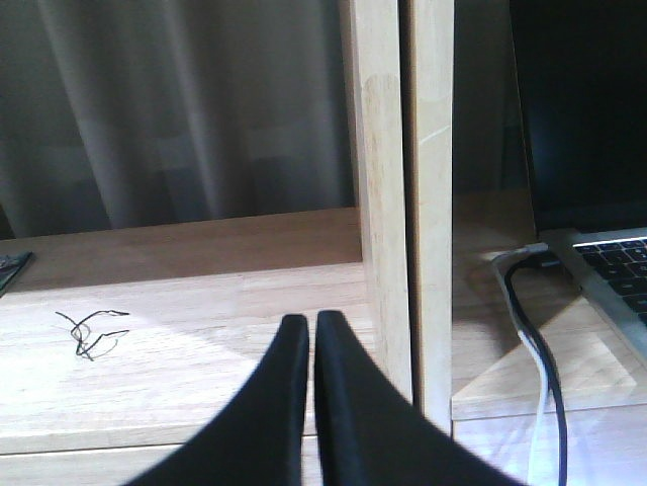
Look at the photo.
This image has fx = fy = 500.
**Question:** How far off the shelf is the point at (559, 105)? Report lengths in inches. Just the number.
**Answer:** 4.6

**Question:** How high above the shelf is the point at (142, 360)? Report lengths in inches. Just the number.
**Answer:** 0.0

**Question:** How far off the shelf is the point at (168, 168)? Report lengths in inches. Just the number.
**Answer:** 1.7

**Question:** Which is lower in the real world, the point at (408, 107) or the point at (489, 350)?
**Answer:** point at (489, 350)

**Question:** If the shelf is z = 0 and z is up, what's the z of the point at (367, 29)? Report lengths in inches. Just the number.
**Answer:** 8.6

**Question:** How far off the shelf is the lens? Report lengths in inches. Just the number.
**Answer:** 9.5

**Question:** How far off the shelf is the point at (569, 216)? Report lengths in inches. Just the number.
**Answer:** 1.0

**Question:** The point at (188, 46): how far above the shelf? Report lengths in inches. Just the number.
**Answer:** 7.2

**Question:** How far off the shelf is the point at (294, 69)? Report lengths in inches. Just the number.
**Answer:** 5.7

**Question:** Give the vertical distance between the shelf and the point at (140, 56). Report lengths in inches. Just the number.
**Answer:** 7.0

